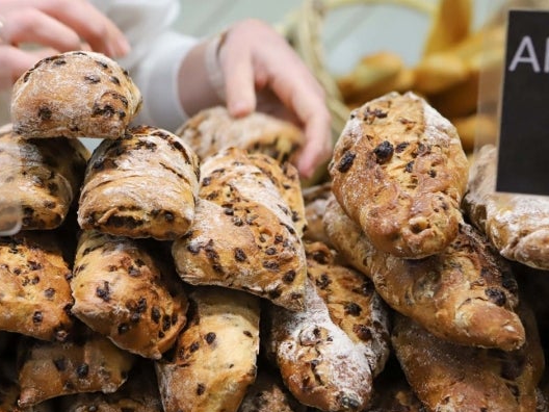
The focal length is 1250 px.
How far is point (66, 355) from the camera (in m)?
0.89
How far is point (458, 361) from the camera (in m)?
0.90
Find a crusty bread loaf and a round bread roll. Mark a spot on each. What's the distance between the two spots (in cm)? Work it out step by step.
Crusty bread loaf: pixel (441, 284), depth ≈ 87.9 cm
Round bread roll: pixel (75, 98), depth ≈ 87.1 cm
Offset across the image ≈ 28.7 cm
Depth offset = 87.9 - 87.1 = 0.8 cm
Straight-line distance = sqrt(offset across the image^2 + depth offset^2) = sqrt(28.7^2 + 0.8^2) = 28.7 cm
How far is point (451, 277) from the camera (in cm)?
88.0
